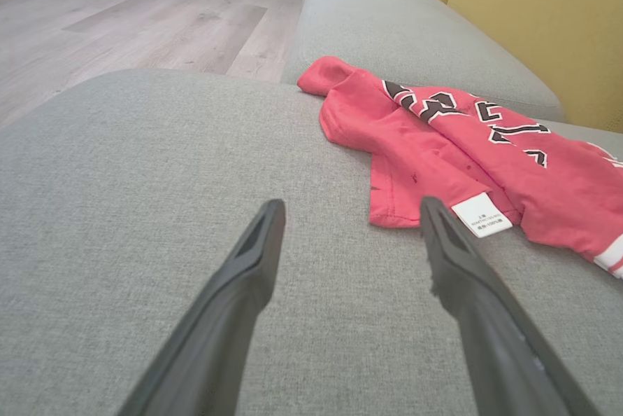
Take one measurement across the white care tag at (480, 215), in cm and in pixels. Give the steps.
Physical size ≈ 2.8 cm
Endpoints: (467, 199), (495, 232)
Apparent size = sqrt((495 - 467)^2 + (232 - 199)^2) = 43 px
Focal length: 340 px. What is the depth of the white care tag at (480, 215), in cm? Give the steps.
Distance from the camera = focal length * physical size / apparent size = 340 * 2.8 / 43 = 22.1 cm
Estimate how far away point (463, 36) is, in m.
0.821
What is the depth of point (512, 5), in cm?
97.0
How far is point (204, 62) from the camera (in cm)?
132.5
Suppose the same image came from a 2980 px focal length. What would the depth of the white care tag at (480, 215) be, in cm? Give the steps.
Distance from the camera = focal length * physical size / apparent size = 2980 * 2.8 / 43 = 194.0 cm
